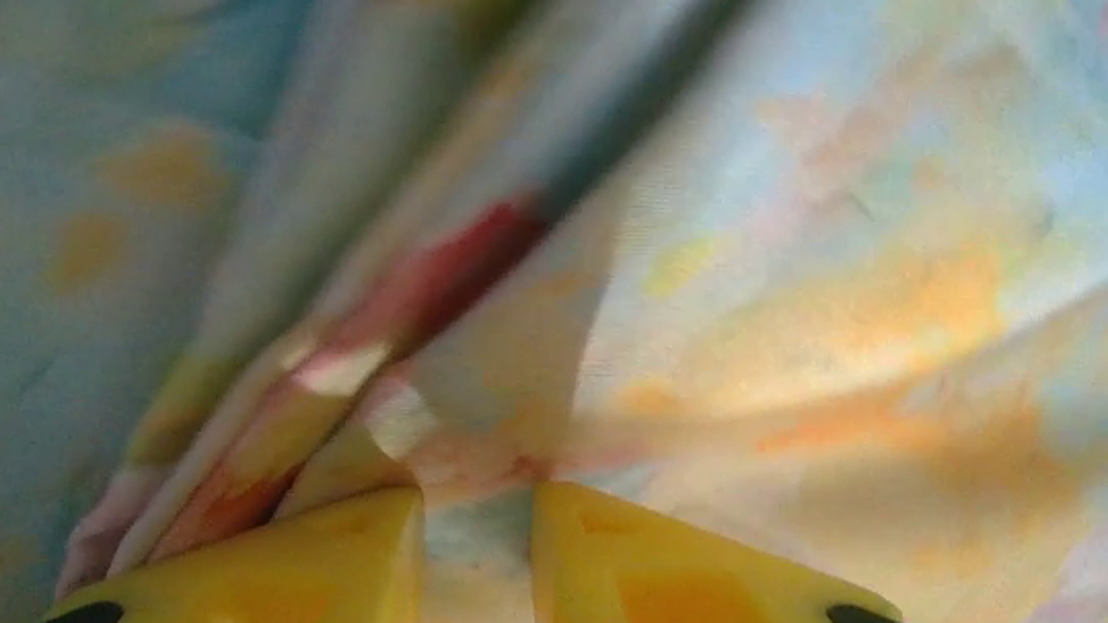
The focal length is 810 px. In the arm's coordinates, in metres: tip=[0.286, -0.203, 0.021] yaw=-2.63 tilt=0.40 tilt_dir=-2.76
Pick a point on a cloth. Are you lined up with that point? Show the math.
Cloth: at (677, 186)
Going straight down, the gripper lands at: (471, 526)
Error right in the picture ~ 0.025 m
Error up in the picture ~ 0.038 m
Picture right, in the arm's axes = (cos(yaw), sin(yaw)) = (cos(-2.63), sin(-2.63)) = (-0.872, -0.490)
Picture up, in the arm's axes = (-sin(yaw), cos(yaw)) = (0.490, -0.872)
Move = error right * picture right + error up * picture up = 0.025 * (-0.872, -0.490) + 0.038 * (0.490, -0.872) = (-0.003, -0.045) m
New position = tip + move = (0.286, -0.203) + (-0.003, -0.045) = (0.283, -0.248) m
Distance to move = sqrt((-0.003)**2 + (-0.045)**2) = 0.045 m
Lined up (within 0.02 m)? 0.045 >= 0.02, so no
